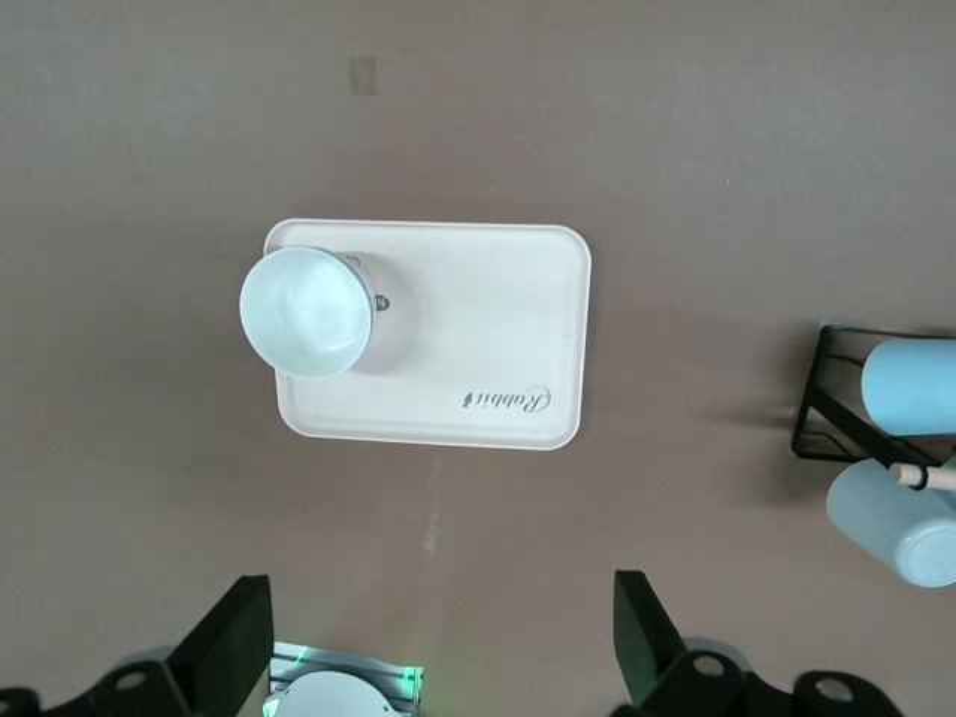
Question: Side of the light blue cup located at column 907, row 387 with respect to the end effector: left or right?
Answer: Right.

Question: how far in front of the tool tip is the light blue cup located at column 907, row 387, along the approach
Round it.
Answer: Around 10 in.

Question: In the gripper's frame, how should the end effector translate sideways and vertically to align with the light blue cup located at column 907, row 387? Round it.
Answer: 12 in right / 1 in up.

